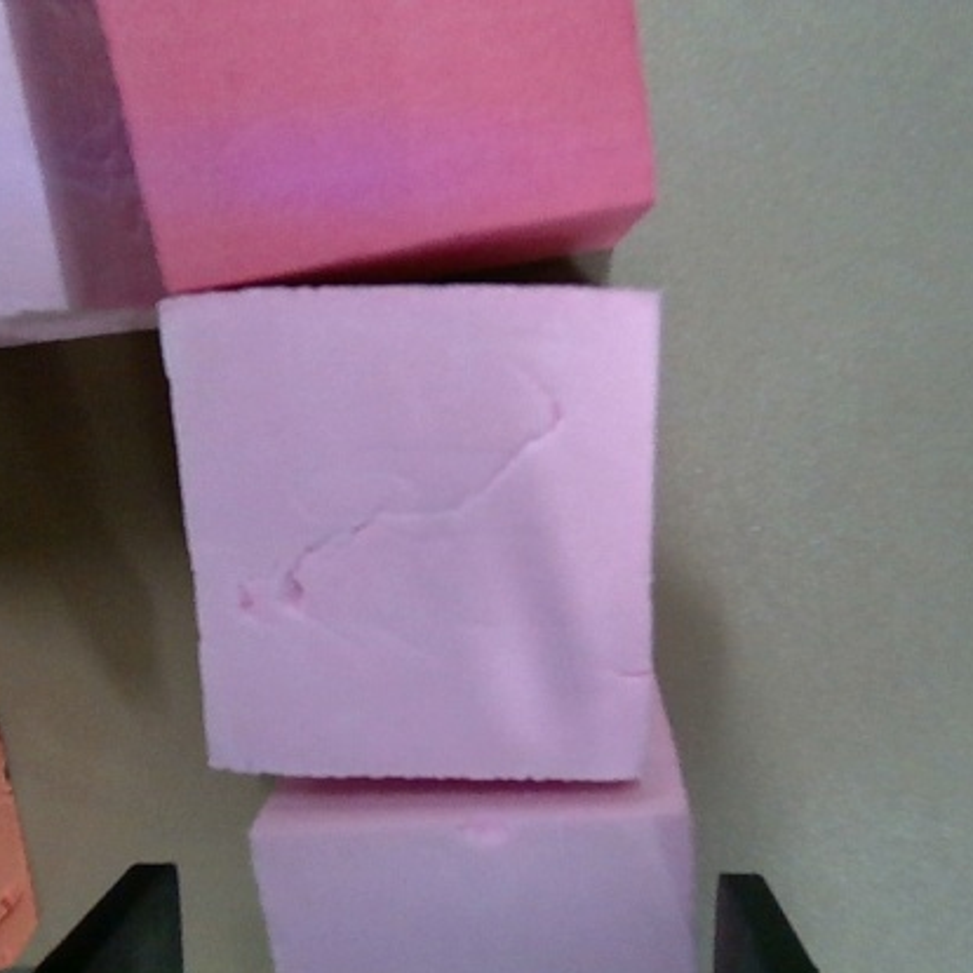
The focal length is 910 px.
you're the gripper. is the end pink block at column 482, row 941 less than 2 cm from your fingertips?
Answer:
No.
